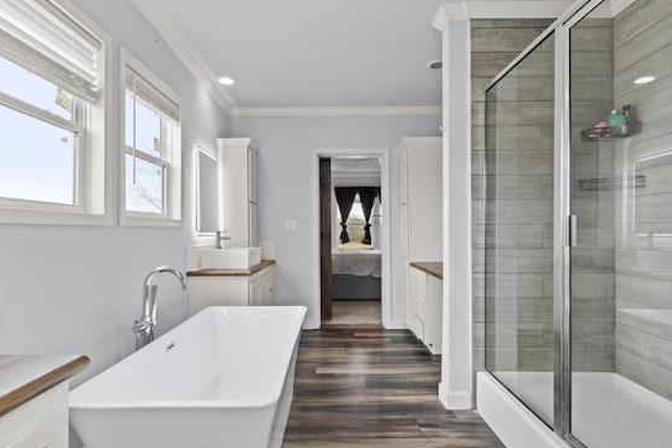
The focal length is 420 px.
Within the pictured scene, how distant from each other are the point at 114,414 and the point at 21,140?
1.14 m

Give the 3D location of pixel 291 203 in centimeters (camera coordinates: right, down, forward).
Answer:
(-48, -22, 461)

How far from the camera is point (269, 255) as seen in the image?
460 centimetres

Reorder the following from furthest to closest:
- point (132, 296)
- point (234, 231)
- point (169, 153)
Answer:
point (234, 231) → point (169, 153) → point (132, 296)

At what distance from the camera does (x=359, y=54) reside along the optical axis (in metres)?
3.20

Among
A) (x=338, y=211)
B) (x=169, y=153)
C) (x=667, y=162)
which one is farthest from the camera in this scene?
(x=338, y=211)

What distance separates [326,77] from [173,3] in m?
1.47

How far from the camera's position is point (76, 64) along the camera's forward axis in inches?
75.3

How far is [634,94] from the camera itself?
1702mm

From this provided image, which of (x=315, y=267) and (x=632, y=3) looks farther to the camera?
(x=315, y=267)

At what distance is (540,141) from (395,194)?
99.5 inches

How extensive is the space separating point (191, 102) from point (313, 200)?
169 cm

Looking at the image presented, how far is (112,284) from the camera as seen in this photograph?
2.11m

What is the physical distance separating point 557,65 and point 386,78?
1.98 m

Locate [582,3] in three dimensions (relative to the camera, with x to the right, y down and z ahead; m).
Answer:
(0.99, -0.89, 1.74)

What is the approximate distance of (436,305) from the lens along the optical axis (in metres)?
3.54

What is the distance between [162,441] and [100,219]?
115cm

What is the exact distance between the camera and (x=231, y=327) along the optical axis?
9.01 feet

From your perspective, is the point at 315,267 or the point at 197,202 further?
the point at 315,267

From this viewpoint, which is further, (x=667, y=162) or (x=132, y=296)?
(x=132, y=296)

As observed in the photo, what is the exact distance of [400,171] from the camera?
4476mm

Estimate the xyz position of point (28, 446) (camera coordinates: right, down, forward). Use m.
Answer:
(-0.58, 0.42, 0.77)

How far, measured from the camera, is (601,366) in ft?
6.04
